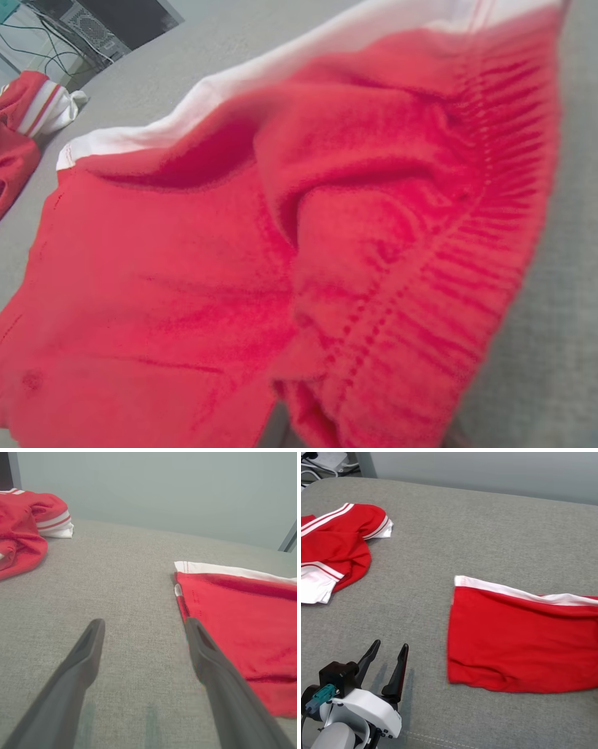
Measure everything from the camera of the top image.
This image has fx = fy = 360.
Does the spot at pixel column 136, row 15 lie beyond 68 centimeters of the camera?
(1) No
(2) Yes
2
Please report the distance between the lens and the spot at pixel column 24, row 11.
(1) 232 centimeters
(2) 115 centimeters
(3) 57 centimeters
2
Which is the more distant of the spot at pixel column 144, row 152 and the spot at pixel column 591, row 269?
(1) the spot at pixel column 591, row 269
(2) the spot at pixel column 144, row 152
2
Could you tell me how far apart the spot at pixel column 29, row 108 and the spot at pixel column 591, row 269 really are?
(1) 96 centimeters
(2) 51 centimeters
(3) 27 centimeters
2
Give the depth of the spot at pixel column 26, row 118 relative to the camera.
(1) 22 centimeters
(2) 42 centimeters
2
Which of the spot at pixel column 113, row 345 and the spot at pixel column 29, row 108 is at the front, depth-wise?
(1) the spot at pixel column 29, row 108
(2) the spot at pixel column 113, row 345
2
